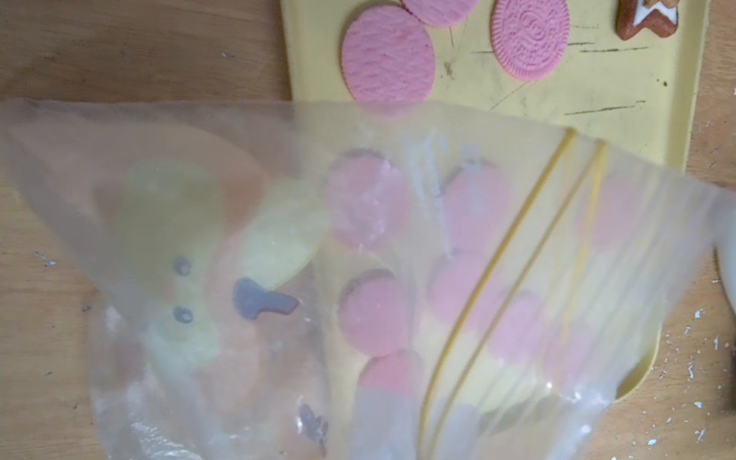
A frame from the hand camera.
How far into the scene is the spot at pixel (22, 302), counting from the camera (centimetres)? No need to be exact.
18
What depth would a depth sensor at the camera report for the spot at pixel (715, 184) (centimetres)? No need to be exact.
25
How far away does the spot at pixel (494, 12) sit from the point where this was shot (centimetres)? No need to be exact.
20
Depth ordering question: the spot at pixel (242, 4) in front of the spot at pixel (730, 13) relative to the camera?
yes
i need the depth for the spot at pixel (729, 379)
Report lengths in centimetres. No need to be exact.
29
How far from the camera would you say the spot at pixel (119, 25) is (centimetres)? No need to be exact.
17
